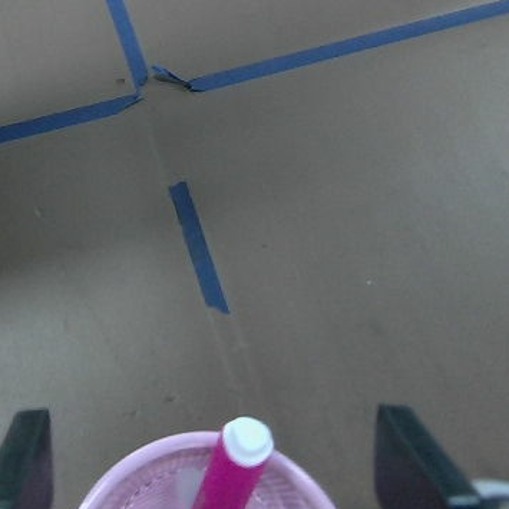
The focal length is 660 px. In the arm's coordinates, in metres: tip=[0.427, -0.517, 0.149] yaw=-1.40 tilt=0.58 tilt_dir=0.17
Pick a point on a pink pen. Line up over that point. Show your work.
Pink pen: at (243, 449)
Where the gripper would land: (202, 463)
Gap right in the image ≈ 0.012 m
Gap up in the image ≈ 0.002 m
Image right, in the arm's axes = (cos(yaw), sin(yaw)) = (cos(-1.40), sin(-1.40)) = (0.170, -0.985)
Image up, in the arm's axes = (-sin(yaw), cos(yaw)) = (0.985, 0.170)
Move = gap right × image right + gap up × image up = 0.012 × (0.170, -0.985) + 0.002 × (0.985, 0.170) = (0.004, -0.011) m
New position = tip + move = (0.427, -0.517) + (0.004, -0.011) = (0.431, -0.528) m
Length of the move = √(0.004² + (-0.011)²) = 0.012 m
Already lined up (within 0.02 m)? 0.012 < 0.02, so yes
